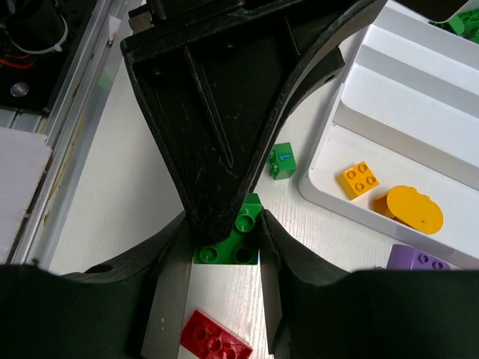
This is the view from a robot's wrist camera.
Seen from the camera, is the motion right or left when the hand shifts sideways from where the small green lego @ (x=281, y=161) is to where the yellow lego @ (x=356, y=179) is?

Right.

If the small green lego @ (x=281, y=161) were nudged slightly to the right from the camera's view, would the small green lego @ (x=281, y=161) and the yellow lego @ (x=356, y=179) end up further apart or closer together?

Closer together.

